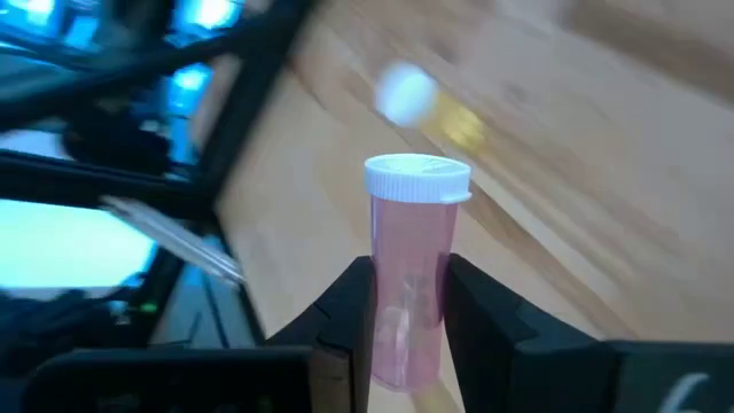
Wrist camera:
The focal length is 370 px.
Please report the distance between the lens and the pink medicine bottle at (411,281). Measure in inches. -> About 3.7 inches.
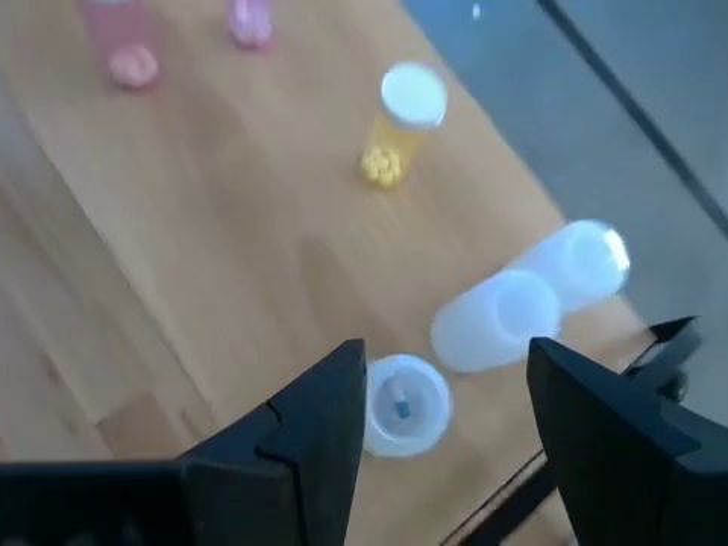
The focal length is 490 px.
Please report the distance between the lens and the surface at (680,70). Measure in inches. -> About 68.5 inches.
